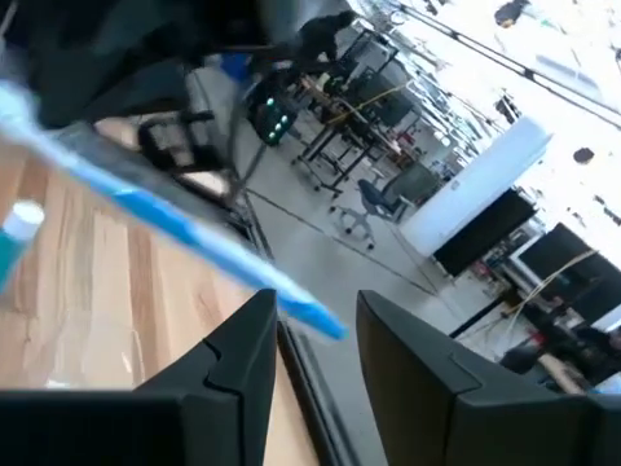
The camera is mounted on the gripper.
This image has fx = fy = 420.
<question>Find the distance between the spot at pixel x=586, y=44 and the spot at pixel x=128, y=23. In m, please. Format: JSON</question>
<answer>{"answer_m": 5.39}</answer>
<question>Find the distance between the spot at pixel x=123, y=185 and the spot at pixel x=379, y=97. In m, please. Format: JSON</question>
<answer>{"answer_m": 5.44}</answer>
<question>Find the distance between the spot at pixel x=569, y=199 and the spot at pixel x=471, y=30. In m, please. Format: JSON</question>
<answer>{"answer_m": 2.23}</answer>
